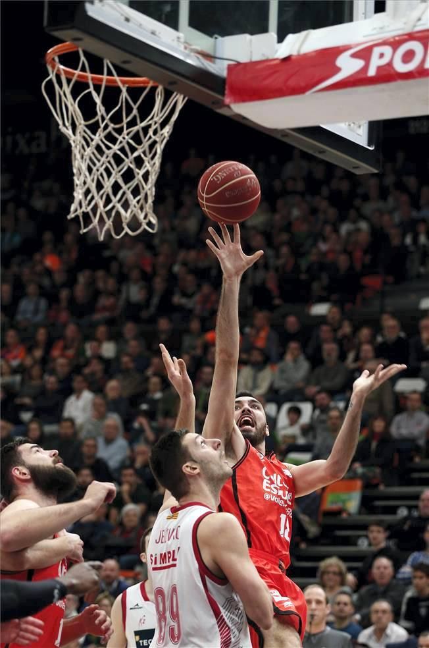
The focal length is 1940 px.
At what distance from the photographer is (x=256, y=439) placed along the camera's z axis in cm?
993

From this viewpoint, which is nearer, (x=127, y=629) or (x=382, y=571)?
(x=127, y=629)

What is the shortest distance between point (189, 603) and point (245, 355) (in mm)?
17843

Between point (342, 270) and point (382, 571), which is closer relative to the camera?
point (382, 571)

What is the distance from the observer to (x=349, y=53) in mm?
9093

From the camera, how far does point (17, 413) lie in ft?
87.3

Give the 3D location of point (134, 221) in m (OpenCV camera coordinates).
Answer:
(-1.34, -1.71, 32.50)

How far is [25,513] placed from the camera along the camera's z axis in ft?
24.1

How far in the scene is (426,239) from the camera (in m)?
26.8

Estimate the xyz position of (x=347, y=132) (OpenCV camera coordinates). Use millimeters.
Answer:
(733, -1055, 10679)

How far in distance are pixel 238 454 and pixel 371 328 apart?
15676mm

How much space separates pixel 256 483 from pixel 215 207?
149cm

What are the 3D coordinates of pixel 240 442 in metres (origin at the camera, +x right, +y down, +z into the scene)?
(0.13, 0.58, 9.50)

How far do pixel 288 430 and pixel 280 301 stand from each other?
544 cm

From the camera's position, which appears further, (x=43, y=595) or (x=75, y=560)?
(x=75, y=560)

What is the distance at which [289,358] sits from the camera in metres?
24.4

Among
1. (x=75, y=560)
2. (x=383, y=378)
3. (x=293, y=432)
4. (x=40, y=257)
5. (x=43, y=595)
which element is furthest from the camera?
(x=40, y=257)

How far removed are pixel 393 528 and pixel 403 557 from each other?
1659mm

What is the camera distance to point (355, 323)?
25895 millimetres

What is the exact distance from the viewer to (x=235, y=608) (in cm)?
744

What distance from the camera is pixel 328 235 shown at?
1110 inches

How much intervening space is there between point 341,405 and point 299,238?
23.8 ft

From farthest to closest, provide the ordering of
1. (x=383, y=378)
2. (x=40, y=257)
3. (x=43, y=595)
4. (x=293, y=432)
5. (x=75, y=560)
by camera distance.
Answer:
(x=40, y=257) → (x=293, y=432) → (x=383, y=378) → (x=75, y=560) → (x=43, y=595)
